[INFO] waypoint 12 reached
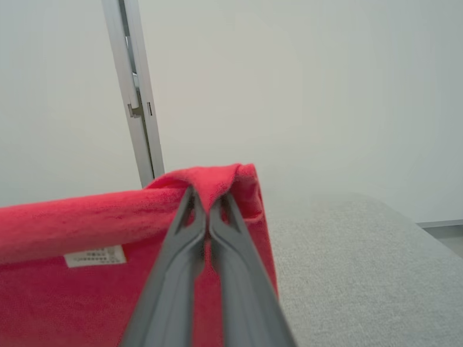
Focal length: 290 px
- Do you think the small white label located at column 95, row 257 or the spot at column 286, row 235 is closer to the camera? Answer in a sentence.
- It looks like the small white label located at column 95, row 257 is nearer.
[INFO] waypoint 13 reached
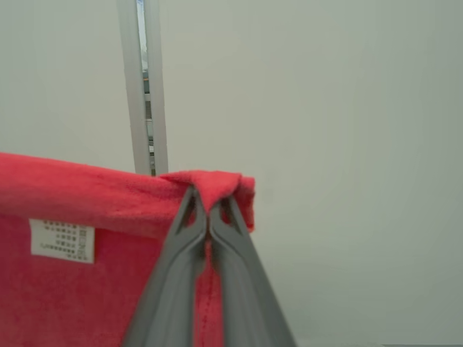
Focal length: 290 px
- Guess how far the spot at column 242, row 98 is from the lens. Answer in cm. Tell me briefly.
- Roughly 64.3 cm.
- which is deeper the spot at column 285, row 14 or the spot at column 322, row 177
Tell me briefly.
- The spot at column 322, row 177 is further.
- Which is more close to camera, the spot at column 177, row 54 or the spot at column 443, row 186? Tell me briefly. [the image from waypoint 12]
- That's the spot at column 177, row 54.
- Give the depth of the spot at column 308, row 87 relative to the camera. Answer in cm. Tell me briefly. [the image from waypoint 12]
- Roughly 74.5 cm.
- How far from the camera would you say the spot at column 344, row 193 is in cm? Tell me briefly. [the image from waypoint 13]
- Somewhere near 73.0 cm.
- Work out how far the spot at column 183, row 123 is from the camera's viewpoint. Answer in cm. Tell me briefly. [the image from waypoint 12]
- It's about 75.2 cm away.
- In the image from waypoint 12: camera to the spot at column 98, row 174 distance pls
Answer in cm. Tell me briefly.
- It's 78.2 cm away.
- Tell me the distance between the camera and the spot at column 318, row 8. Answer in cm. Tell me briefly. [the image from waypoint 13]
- Roughly 60.0 cm from the viewpoint.
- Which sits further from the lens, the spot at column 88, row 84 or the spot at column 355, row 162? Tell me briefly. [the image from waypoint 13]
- The farther one is the spot at column 355, row 162.
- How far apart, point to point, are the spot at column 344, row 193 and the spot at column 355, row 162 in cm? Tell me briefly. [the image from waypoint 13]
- The distance is about 7.6 cm.
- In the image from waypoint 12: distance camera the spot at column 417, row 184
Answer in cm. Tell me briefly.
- 87.7 cm from the camera.
